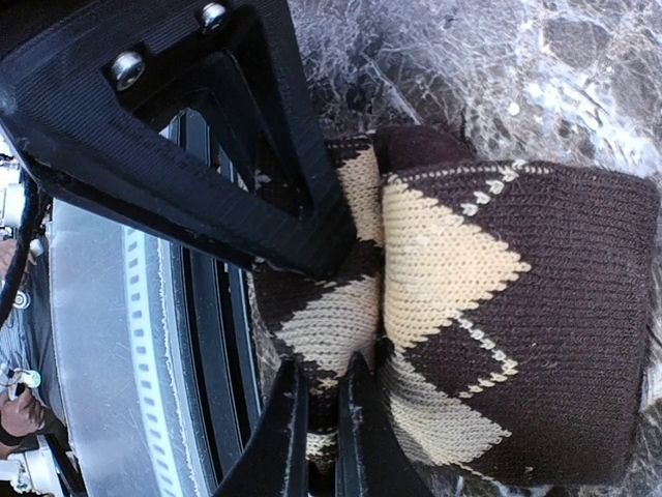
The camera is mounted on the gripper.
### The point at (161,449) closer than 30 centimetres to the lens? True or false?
true

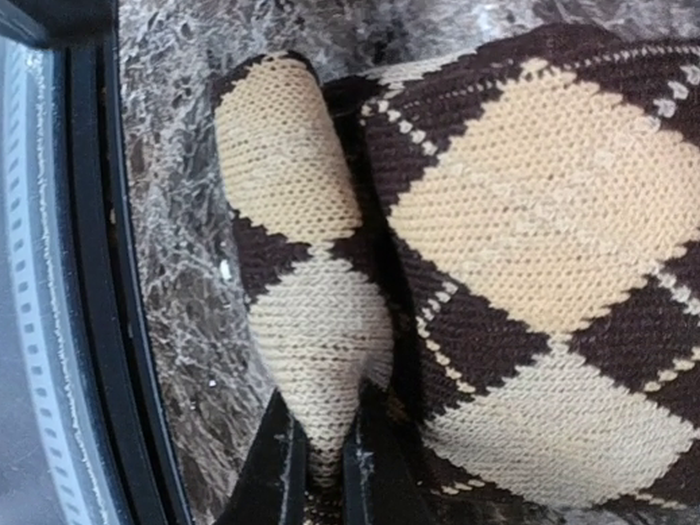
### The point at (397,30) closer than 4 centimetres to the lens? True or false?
false

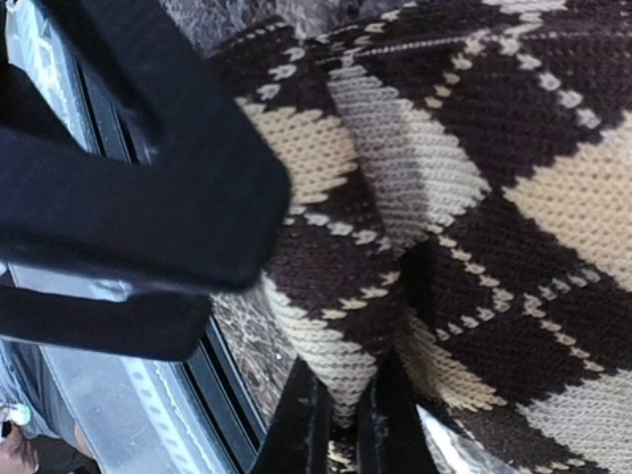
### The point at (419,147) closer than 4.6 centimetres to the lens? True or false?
false

